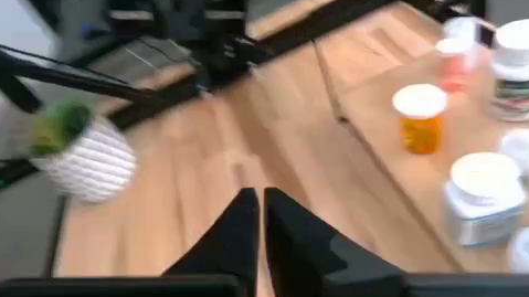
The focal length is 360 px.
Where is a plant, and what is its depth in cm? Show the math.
Location: (64, 118)
Opposite edges: (30, 153), (81, 102)
Size in pixels = √((81 − 30)² + (153 − 102)²) = 72 px
Real size ≈ 11.1 cm
Distance from the camera = focal length × real size ÷ size in pixels = 360 × 11.1 ÷ 72 = 55.5 cm
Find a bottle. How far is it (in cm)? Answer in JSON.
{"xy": [484, 193], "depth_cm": 25.5}
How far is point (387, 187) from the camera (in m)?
0.43
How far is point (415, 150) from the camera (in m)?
0.39
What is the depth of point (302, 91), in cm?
60.3
